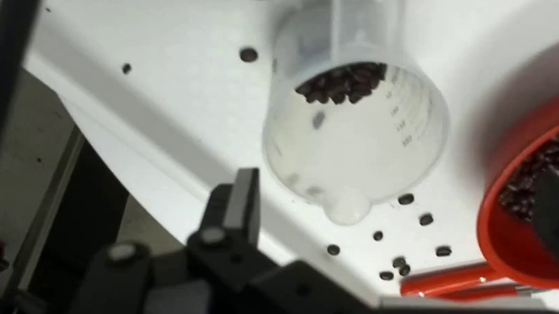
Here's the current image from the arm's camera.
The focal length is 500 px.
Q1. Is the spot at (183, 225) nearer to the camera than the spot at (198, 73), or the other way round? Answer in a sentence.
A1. Weighing the spot at (198, 73) against the spot at (183, 225) for camera distance, the nearer is the spot at (198, 73).

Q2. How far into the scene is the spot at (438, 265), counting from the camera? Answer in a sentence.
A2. The camera is separated from the spot at (438, 265) by 417 millimeters.

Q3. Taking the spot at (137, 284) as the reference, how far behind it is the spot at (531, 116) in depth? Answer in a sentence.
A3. The range offset of the spot at (531, 116) beyond the spot at (137, 284) is 209 millimeters.

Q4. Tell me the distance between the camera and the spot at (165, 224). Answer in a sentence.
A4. The estimated depth of the spot at (165, 224) from the camera is 372 millimeters.

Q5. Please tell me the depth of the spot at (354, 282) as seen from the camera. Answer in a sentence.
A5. Relative to the camera, the spot at (354, 282) sits at a depth of 417 millimeters.

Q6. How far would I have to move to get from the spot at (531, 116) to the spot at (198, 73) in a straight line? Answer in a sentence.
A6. A straight line from the spot at (531, 116) to the spot at (198, 73) would be 207 millimeters long.

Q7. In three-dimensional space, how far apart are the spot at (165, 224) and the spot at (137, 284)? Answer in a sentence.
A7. Going straight from the spot at (165, 224) to the spot at (137, 284) covers 280 millimeters.

